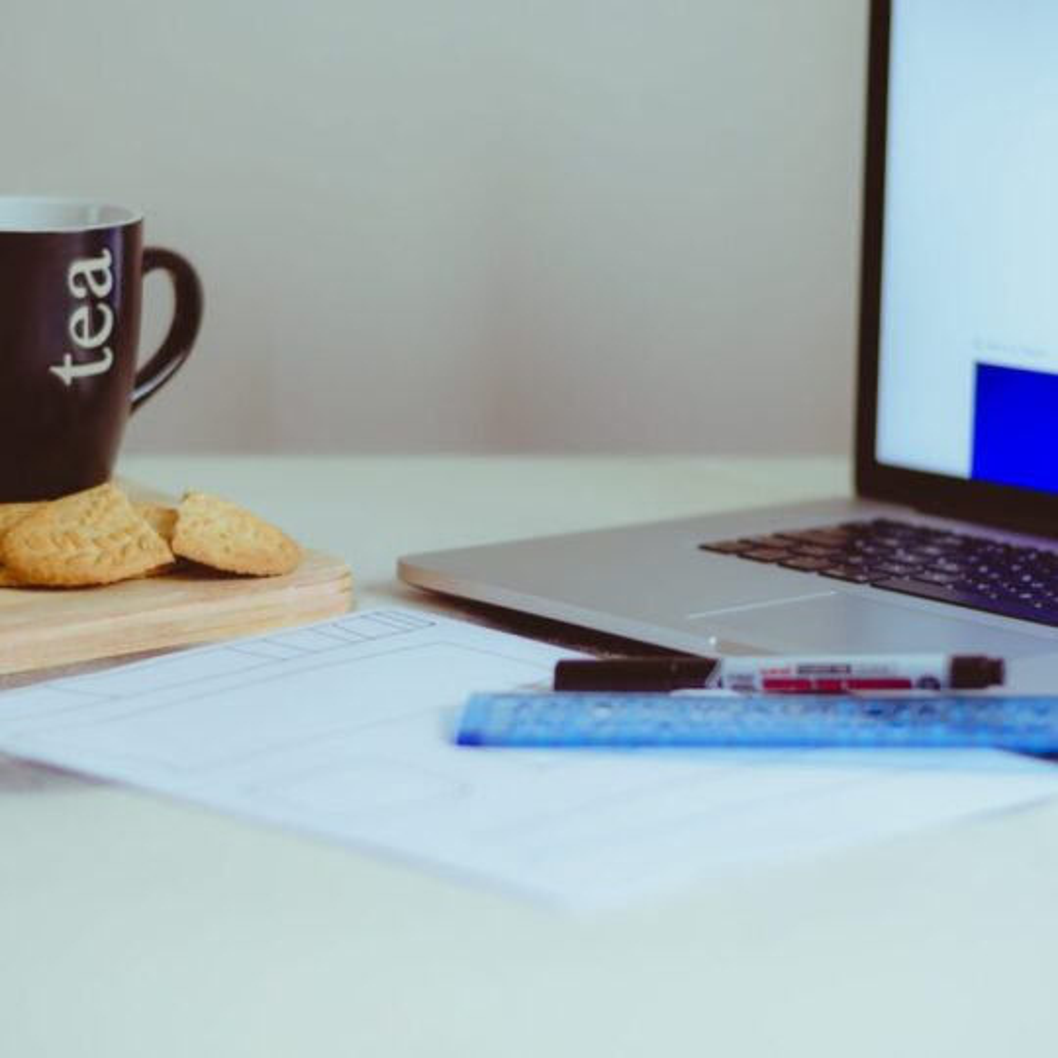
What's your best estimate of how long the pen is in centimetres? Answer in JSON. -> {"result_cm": 13.5}
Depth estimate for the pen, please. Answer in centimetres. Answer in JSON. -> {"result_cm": 95.0}
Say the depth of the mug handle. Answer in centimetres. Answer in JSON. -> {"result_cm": 124.3}
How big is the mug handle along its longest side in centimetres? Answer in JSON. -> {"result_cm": 6.3}
